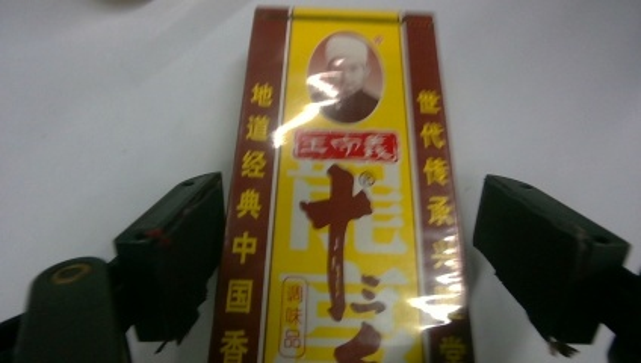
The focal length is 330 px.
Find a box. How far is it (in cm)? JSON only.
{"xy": [340, 291], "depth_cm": 7.5}
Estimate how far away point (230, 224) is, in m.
0.079
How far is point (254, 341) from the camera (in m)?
0.071
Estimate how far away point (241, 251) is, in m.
0.077
